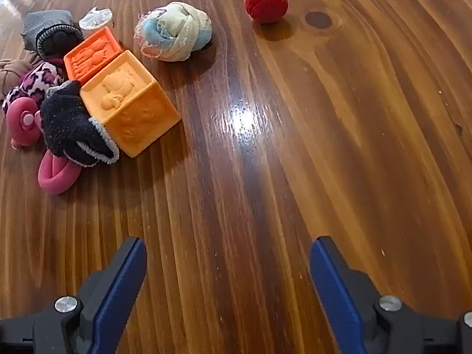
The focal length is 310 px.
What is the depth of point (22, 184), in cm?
27.8
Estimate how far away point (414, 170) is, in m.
0.194
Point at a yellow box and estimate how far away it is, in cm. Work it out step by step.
Pixel: (127, 100)
Opposite edges: (103, 125), (156, 81)
Apparent span = √((156 − 103)² + (125 − 81)²) = 69 px
Actual span ≈ 4.8 cm
Depth = focal length × actual span ÷ apparent span = 310 × 4.8 ÷ 69 = 21.6 cm
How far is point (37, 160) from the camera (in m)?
0.284
